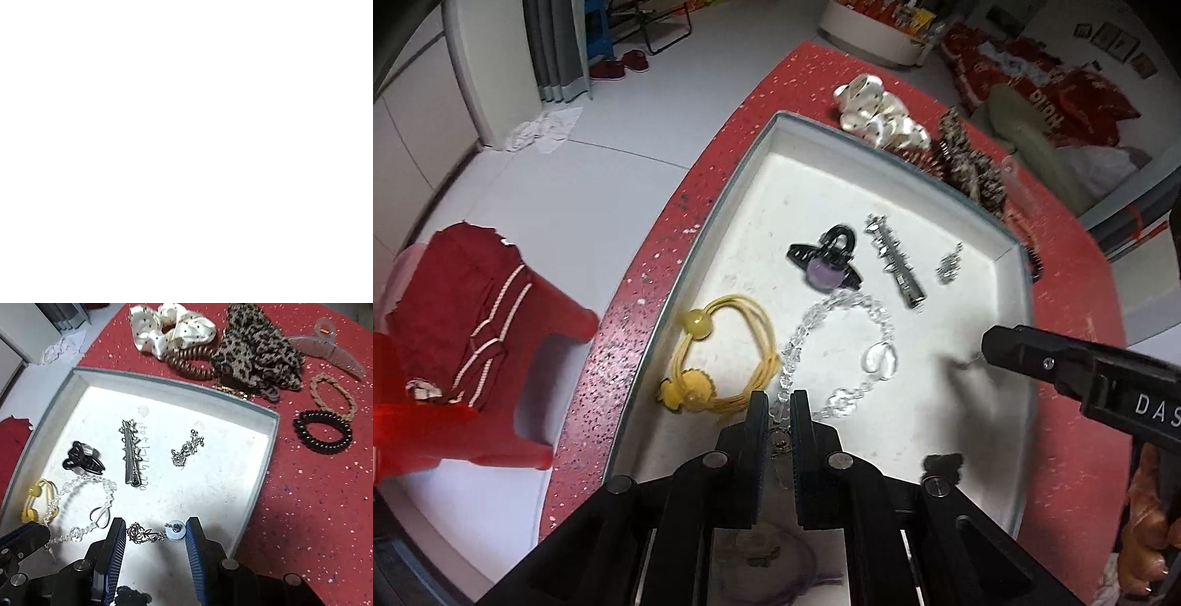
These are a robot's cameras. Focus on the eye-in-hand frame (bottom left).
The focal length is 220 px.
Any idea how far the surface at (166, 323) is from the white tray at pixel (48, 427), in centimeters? 17.6 centimeters
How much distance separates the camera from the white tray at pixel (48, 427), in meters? 0.193 meters
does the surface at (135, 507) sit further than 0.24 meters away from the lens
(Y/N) N
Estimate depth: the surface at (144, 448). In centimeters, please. 18.7 centimeters
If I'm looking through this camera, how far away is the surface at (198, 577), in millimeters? 79 millimeters
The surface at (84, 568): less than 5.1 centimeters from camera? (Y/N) N
